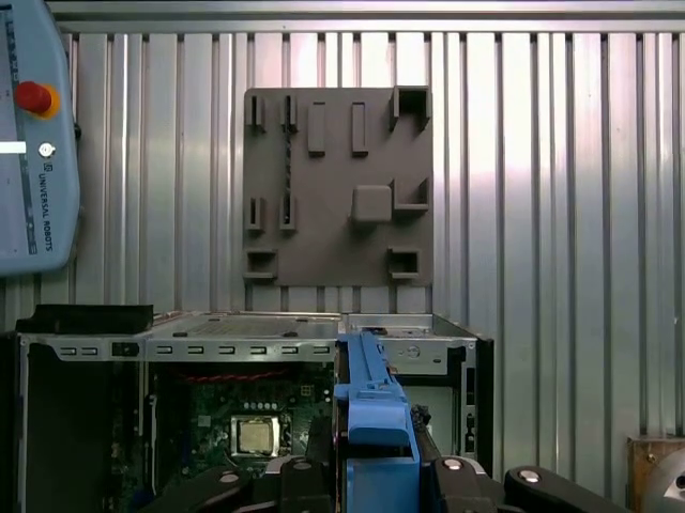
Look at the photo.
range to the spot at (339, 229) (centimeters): 45.9
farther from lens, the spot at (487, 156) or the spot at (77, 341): spot at (487, 156)
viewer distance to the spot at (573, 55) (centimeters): 47.1
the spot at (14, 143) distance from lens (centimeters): 43.1
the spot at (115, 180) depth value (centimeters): 46.7
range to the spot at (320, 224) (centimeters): 45.9
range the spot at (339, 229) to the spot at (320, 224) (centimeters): 2.1
